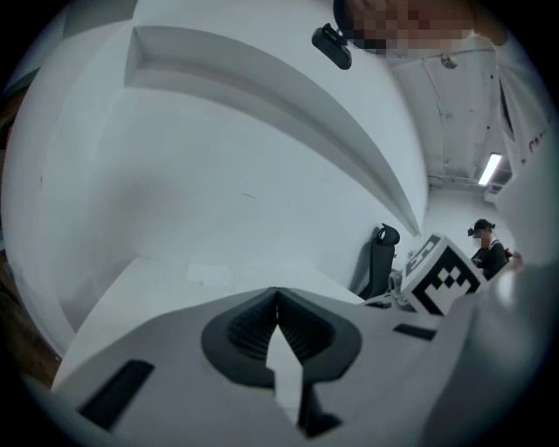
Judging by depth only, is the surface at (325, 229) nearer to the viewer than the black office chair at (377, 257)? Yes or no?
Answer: Yes.
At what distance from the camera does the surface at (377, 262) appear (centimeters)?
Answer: 91.8
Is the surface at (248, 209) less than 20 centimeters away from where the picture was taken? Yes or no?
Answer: No.
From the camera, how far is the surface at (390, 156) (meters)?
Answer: 0.644
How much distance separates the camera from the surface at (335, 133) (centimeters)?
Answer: 56.6
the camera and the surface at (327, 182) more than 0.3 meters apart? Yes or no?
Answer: Yes.
